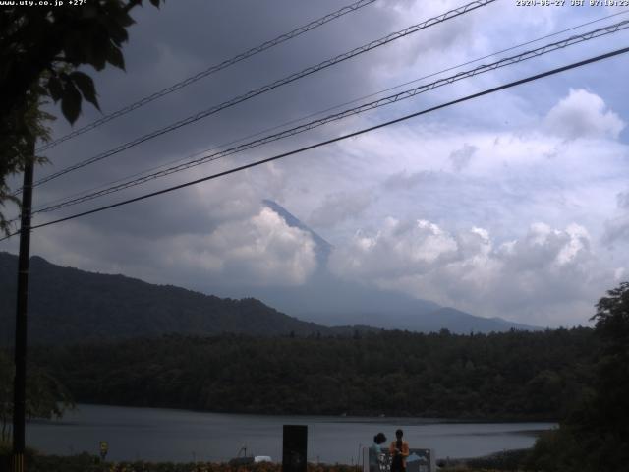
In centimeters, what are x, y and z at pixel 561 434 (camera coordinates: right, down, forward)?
(827, 662, 2722)

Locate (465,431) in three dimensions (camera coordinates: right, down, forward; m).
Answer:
(12.87, 16.64, 69.44)

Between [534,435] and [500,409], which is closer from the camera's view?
[534,435]

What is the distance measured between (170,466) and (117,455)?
85.3ft

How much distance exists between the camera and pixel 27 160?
435 inches

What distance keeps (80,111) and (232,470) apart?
18189 mm

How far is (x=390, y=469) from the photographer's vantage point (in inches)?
630

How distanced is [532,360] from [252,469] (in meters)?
56.5

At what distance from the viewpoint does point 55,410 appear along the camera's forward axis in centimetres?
2738

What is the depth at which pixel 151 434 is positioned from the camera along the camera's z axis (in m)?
67.4

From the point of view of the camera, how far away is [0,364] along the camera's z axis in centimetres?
2789

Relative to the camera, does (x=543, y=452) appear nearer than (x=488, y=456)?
Yes

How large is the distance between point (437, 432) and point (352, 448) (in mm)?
17515

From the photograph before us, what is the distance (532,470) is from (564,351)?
159ft

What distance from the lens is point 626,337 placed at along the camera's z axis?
23.8 m

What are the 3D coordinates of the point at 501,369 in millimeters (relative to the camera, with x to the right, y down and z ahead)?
(18086, 12864, 78625)

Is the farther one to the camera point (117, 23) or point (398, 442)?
point (398, 442)

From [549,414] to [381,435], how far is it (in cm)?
5305

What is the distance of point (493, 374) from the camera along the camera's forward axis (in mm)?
78500

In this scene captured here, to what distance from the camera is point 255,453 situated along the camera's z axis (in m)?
50.5

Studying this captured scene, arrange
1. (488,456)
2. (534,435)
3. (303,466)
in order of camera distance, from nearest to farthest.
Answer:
1. (303,466)
2. (488,456)
3. (534,435)

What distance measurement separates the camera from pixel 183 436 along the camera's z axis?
6588 cm

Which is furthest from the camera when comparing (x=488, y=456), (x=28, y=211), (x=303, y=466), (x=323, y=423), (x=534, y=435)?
(x=323, y=423)
